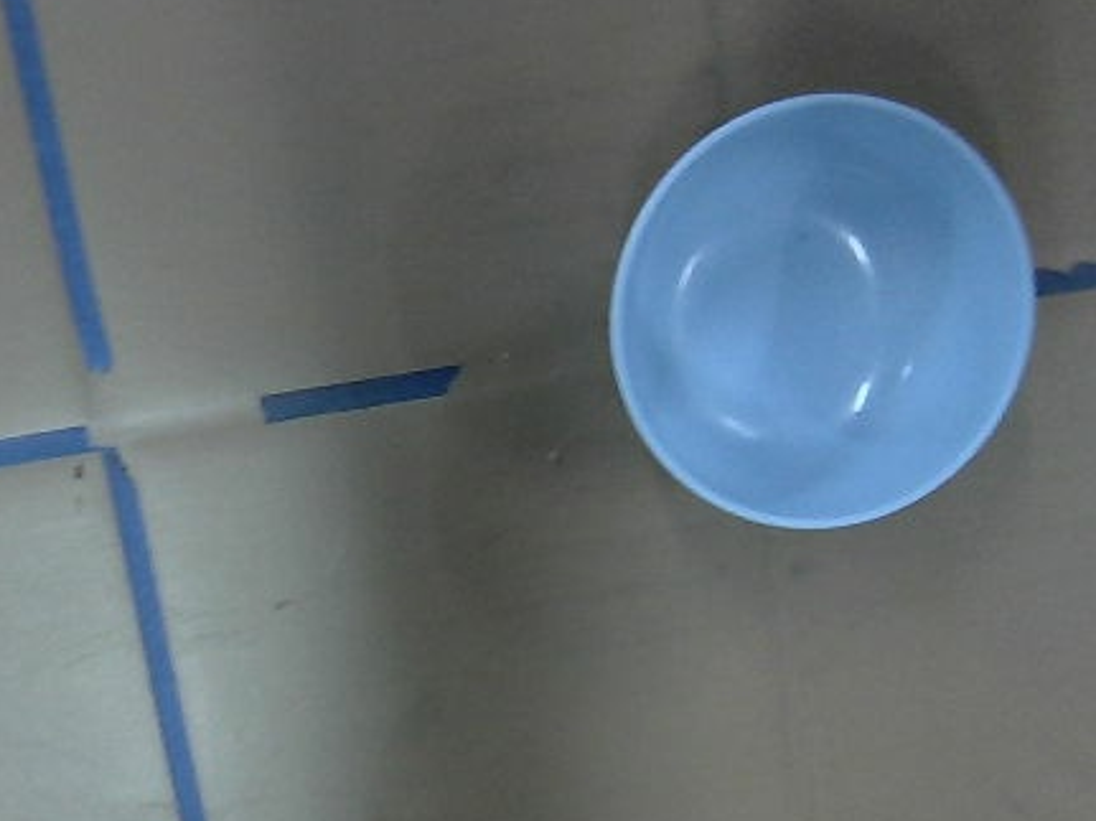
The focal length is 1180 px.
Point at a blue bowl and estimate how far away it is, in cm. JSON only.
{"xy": [825, 291], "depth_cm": 42.3}
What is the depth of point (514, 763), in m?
0.462
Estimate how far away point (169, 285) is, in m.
0.423
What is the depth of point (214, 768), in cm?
46.0
